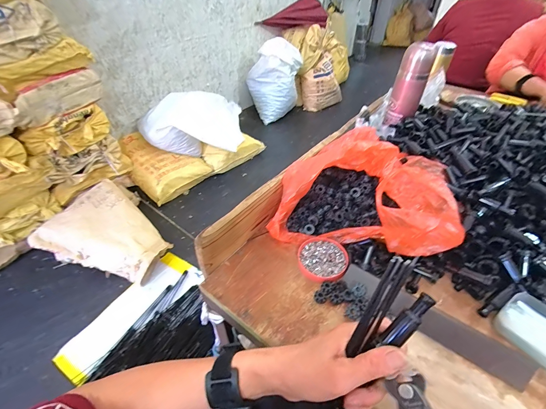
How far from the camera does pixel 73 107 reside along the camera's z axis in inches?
56.54

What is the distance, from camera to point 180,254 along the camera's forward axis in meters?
1.537

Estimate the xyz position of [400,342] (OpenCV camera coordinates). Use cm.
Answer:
(11.2, 12.1, 24.0)

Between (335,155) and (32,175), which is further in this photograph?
(32,175)

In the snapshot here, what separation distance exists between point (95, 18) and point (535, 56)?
215.8 centimetres

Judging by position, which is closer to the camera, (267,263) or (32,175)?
(267,263)

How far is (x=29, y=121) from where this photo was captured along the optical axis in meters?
1.294

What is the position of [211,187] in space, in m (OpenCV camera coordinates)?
(-0.431, -0.116, 1.908)

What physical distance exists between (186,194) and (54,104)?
81.5 cm

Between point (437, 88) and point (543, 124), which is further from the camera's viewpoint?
point (437, 88)

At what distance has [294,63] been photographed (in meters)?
2.231

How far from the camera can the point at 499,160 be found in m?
0.488

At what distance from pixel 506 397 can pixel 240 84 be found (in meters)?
2.662

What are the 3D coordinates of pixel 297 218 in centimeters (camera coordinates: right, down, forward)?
(4.6, 2.6, 50.9)

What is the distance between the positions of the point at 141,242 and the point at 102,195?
43.2 cm

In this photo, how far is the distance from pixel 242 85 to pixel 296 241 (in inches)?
94.54

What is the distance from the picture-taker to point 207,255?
0.419 metres

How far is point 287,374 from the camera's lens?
0.251 metres

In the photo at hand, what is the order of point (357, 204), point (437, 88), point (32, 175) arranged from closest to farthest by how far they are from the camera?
1. point (357, 204)
2. point (437, 88)
3. point (32, 175)

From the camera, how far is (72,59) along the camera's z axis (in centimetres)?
136.1

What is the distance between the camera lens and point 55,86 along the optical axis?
1407mm

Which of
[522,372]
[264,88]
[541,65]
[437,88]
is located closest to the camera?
[522,372]

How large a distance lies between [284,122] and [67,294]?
2189mm
